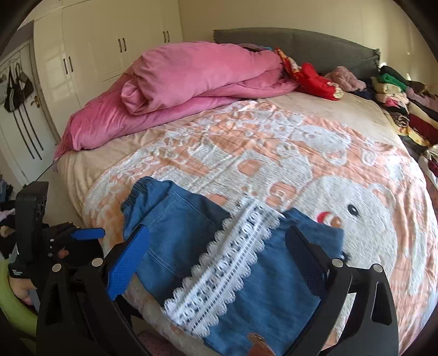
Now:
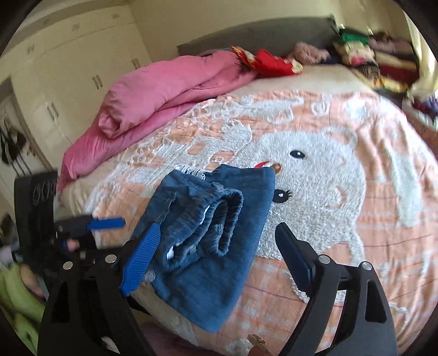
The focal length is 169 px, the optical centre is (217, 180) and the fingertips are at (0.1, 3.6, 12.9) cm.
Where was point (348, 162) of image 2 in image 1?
[388, 229]
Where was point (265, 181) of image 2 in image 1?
[337, 244]
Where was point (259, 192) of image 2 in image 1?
[330, 254]
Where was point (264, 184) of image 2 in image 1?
[336, 247]
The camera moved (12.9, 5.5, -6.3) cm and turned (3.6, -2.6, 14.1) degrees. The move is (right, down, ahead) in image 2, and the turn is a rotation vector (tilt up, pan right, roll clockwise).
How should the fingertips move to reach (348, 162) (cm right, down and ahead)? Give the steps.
In image 1: (388, 229)
Lens distortion: too large to triangulate
Depth ~ 22.8 cm
Right of the camera ~ 23.0 cm
Down from the camera ~ -3.2 cm
Offset = (right, down, depth) - fingertips = (23.0, -3.2, 22.8) - (0.1, 3.6, 12.9) = (22.9, -6.8, 9.9) cm
Between the fingers? no
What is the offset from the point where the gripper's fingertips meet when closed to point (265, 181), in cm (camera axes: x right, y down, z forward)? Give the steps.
In image 1: (337, 244)
Lens distortion: too large to triangulate
Depth ~ 23.1 cm
Right of the camera ~ 6.8 cm
Down from the camera ~ 0.2 cm
Offset = (right, down, depth) - fingertips = (6.8, 0.2, 23.1) - (0.1, 3.6, 12.9) = (6.7, -3.4, 10.2) cm
Between the fingers? no
